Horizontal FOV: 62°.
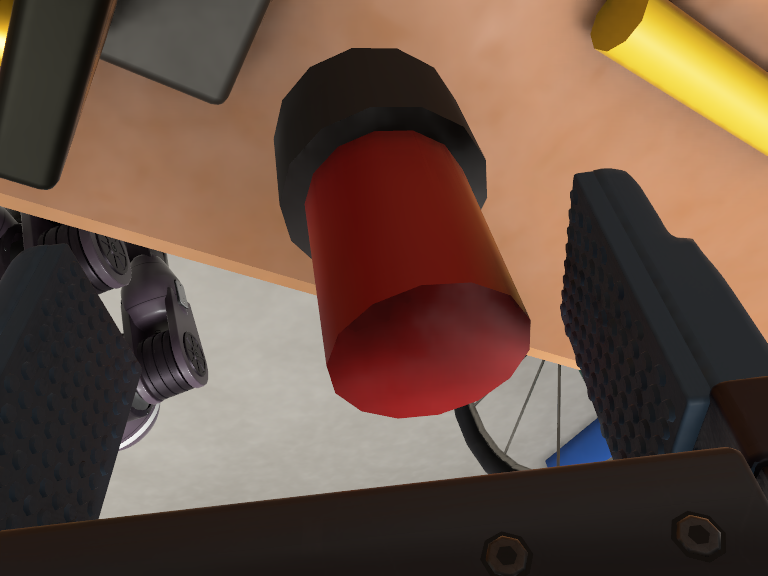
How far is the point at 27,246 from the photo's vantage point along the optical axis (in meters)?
0.747

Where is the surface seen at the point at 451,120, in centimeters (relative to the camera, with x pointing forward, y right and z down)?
(14.4, 1.5, -3.8)

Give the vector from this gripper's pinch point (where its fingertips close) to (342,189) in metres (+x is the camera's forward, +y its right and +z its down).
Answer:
(0.003, 0.002, -0.019)

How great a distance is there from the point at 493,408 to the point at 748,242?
174.0 centimetres

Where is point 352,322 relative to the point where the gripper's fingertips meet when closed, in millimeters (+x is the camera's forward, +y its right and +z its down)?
(-20, 5, 7)

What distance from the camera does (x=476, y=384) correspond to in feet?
0.427

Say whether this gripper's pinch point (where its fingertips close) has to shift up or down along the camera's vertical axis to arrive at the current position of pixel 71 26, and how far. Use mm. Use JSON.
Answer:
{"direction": "up", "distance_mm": 56}

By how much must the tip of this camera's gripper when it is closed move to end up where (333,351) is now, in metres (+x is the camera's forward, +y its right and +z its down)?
(-0.016, 0.001, 0.013)

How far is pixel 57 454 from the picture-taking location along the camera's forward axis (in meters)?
0.108

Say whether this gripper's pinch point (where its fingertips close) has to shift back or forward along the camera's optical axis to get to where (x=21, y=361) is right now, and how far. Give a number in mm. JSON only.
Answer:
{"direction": "back", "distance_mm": 29}

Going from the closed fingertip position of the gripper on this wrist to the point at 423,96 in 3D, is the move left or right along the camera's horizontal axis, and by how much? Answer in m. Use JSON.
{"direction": "right", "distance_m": 0.019}

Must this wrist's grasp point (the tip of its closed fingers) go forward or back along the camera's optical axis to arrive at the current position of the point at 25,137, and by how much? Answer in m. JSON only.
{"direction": "forward", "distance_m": 0.025}

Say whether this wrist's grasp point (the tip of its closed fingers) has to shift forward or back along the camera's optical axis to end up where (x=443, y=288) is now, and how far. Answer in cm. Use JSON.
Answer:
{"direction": "back", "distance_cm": 2.2}

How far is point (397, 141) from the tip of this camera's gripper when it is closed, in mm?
35

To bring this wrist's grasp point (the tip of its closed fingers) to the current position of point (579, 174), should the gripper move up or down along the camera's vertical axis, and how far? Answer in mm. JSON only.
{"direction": "up", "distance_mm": 19}

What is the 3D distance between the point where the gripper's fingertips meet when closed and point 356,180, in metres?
0.022

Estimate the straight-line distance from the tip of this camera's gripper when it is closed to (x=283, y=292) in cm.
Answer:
146.6

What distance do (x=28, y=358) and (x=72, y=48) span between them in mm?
77

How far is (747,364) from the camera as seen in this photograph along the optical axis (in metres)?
0.080

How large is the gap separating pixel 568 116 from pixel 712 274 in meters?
0.262
